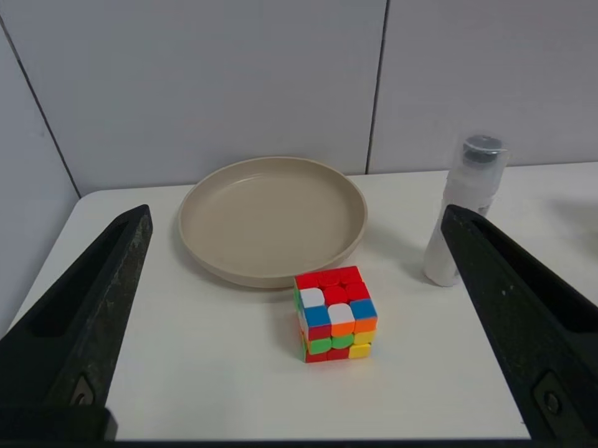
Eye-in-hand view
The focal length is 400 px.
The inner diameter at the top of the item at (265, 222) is 202 millimeters.
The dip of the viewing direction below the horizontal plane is 41°.
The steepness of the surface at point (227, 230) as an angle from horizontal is 2°.
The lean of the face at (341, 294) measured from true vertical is 89°.
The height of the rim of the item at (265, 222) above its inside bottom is 27 millimeters.
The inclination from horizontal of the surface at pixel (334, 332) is 89°.
